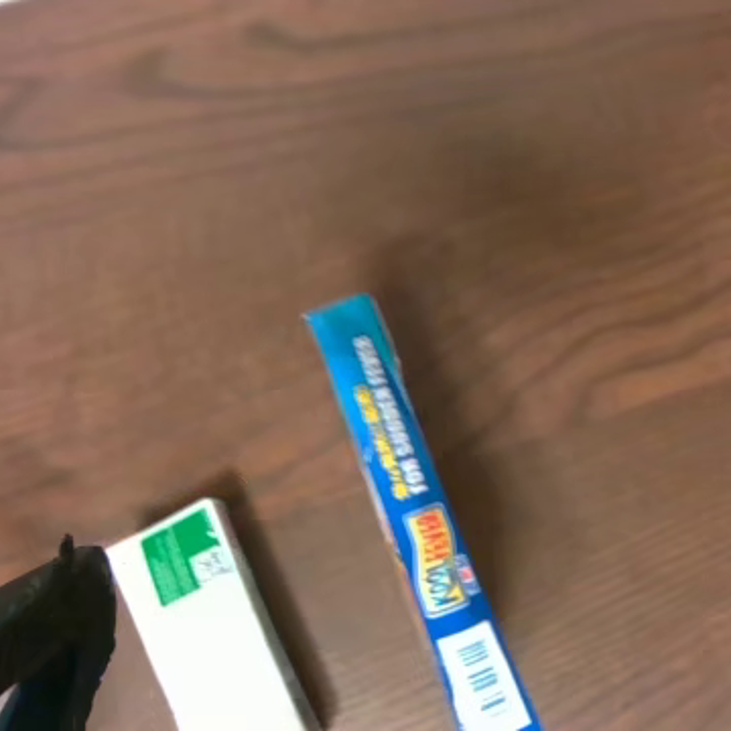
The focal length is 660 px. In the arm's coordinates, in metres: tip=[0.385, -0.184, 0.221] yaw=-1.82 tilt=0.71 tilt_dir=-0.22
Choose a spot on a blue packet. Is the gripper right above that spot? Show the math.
Blue packet: at (486, 687)
Where the gripper would land: (446, 575)
Offset right in the image ~ 0.013 m
Offset up in the image ~ -0.035 m
Image right, in the arm's axes = (cos(yaw), sin(yaw)) = (cos(-1.82), sin(-1.82)) = (-0.247, -0.969)
Image up, in the arm's axes = (-sin(yaw), cos(yaw)) = (0.969, -0.247)
Move = offset right * image right + offset up * image up = 0.013 * (-0.247, -0.969) + (-0.035) * (0.969, -0.247) = (-0.037, -0.004) m
Goal = tip + move = (0.385, -0.184) + (-0.037, -0.004) = (0.348, -0.188) m
Distance to move = sqrt((-0.037)**2 + (-0.004)**2) = 0.037 m
Lined up (within 0.02 m)? 0.037 >= 0.02, so no
